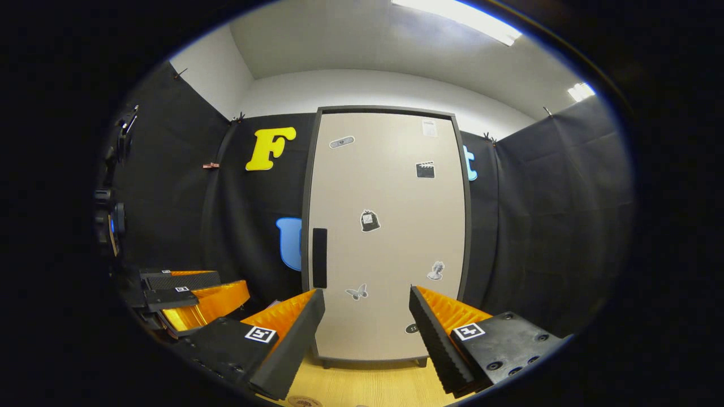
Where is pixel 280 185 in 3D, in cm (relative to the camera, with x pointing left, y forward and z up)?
(44.5, 89.3, 13.6)

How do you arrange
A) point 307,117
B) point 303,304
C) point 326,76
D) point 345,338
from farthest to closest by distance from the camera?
point 326,76 > point 307,117 > point 345,338 > point 303,304

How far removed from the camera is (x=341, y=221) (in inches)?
15.38

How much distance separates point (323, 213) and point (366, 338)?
0.379m

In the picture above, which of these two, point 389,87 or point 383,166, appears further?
point 389,87

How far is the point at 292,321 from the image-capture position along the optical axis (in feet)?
0.280

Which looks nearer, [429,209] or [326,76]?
[429,209]

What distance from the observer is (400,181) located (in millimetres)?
395

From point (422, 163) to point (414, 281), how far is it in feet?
1.008

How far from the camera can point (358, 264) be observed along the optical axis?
375 millimetres

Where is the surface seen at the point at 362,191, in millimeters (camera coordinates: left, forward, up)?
(1, 397, 40)

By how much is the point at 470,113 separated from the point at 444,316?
1824mm

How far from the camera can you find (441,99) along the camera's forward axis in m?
1.251

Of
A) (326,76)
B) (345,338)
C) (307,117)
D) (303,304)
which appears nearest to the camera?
(303,304)

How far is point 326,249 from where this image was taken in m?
0.381

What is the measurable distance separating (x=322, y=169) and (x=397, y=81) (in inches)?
59.19

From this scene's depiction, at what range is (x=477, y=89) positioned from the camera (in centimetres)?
133.7

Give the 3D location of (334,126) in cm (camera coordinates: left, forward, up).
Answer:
(7.6, 42.9, 24.3)

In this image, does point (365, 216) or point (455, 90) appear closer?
point (365, 216)

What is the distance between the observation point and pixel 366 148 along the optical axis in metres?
0.413

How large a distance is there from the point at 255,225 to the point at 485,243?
139.9 centimetres

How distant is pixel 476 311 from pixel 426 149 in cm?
40.8

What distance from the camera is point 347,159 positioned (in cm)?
41.1
